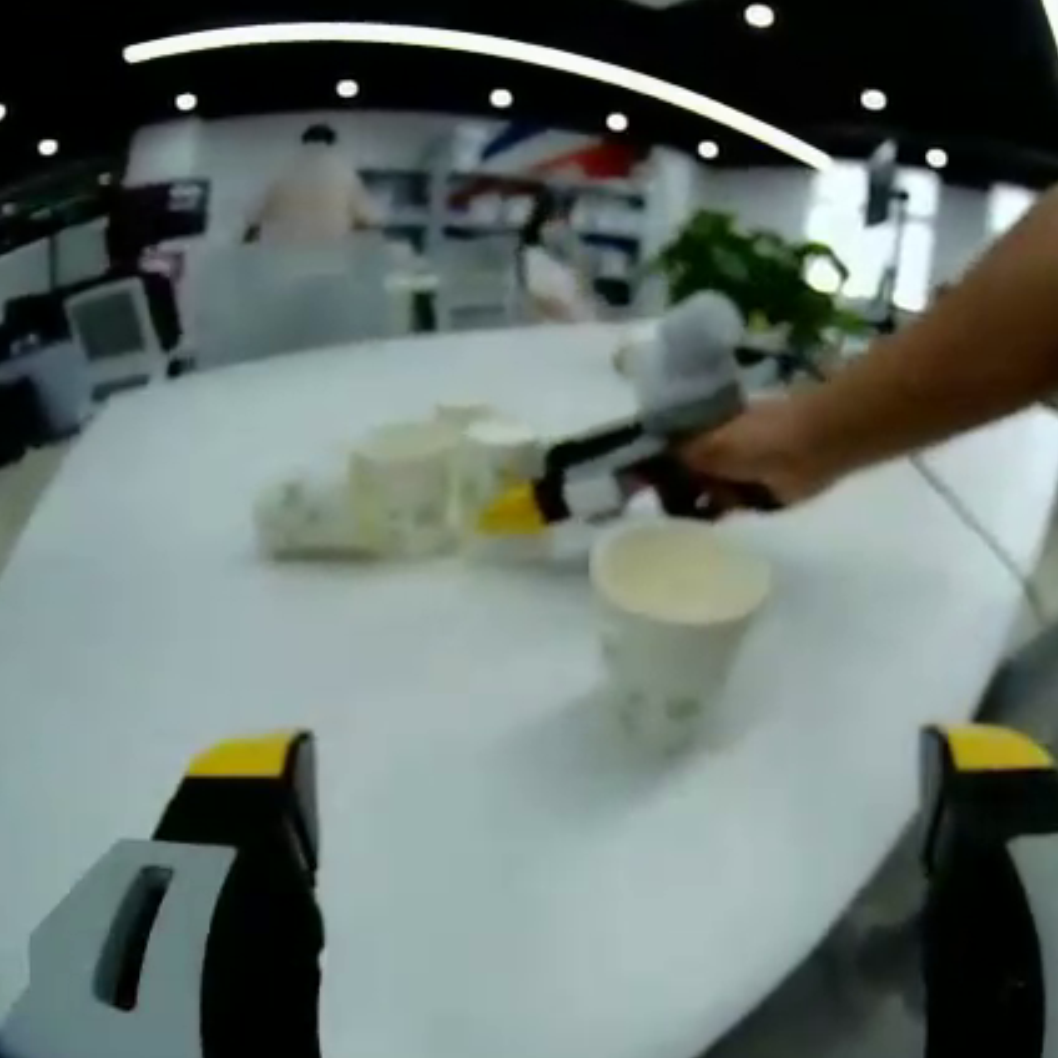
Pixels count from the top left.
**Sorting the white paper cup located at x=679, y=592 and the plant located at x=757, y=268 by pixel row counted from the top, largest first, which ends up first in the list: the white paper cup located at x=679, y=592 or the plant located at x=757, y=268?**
the white paper cup

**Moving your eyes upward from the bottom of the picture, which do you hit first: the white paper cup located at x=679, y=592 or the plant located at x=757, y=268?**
the white paper cup

